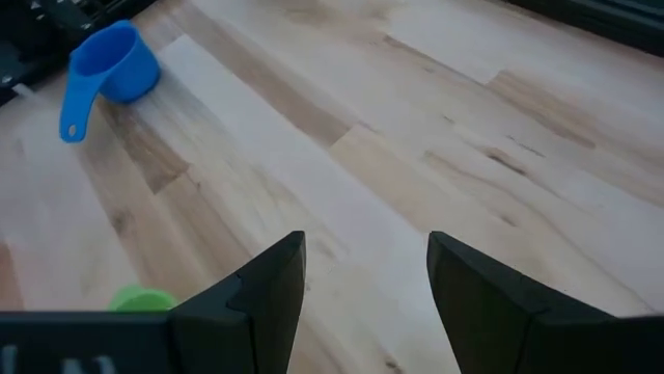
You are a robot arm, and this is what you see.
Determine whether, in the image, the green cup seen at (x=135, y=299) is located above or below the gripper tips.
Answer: below
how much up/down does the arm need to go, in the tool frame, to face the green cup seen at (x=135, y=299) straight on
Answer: down 87 mm
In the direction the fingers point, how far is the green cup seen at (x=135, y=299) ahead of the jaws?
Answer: 82 mm
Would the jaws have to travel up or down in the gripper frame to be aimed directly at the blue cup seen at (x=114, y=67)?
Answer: up
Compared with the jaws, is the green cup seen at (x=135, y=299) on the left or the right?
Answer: left
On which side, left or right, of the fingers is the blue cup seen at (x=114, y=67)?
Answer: left
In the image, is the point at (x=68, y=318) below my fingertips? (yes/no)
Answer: yes
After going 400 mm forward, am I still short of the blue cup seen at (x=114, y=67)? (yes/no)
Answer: no
